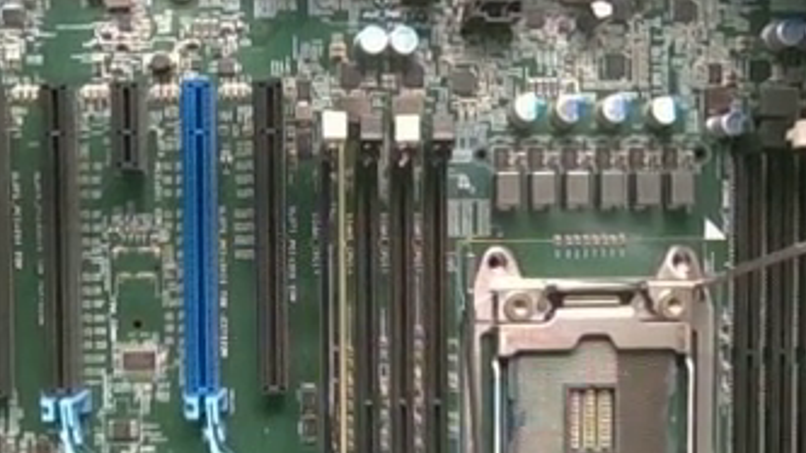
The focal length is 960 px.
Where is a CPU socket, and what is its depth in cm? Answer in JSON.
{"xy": [591, 381], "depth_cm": 28.8}
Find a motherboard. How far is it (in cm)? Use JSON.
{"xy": [349, 241], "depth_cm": 28.5}
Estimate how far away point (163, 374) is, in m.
0.287
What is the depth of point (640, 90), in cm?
28.9
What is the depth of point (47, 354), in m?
0.286
